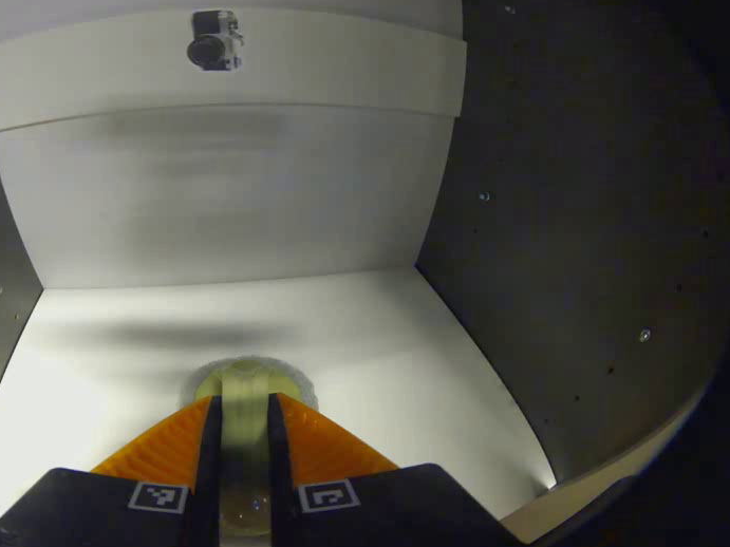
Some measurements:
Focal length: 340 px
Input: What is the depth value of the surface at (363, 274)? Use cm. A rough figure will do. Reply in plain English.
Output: 32 centimeters.
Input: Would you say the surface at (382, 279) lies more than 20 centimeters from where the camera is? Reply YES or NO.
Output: YES
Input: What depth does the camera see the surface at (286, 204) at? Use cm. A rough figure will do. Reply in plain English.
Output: About 24 centimeters from the camera.
